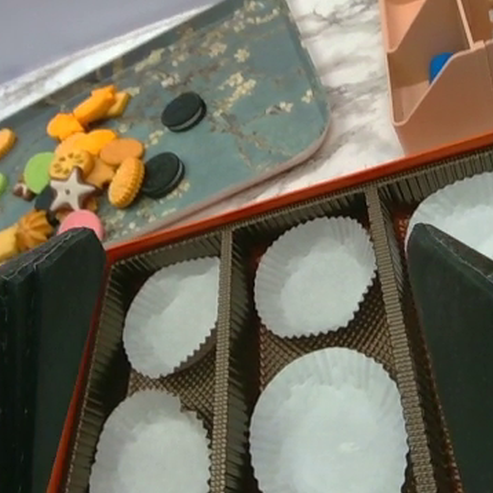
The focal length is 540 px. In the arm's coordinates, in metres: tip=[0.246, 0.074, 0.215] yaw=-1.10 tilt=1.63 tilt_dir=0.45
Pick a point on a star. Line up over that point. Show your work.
Star: pixel (70, 193)
Spot straight below the gripper: (400, 422)
Error right in the image ~ -0.274 m
Error up in the image ~ 0.246 m
Image right, in the arm's axes = (cos(yaw), sin(yaw)) = (cos(-1.10), sin(-1.10)) = (0.454, -0.891)
Image up, in the arm's axes = (-sin(yaw), cos(yaw)) = (0.891, 0.454)
Move = error right * image right + error up * image up = -0.274 * (0.454, -0.891) + 0.246 * (0.891, 0.454) = (0.095, 0.356) m
New position = tip + move = (0.246, 0.074) + (0.095, 0.356) = (0.341, 0.430) m
Distance to move = sqrt(0.095**2 + 0.356**2) = 0.368 m
Lined up before the move (within 0.02 m)? 0.368 >= 0.02, so no
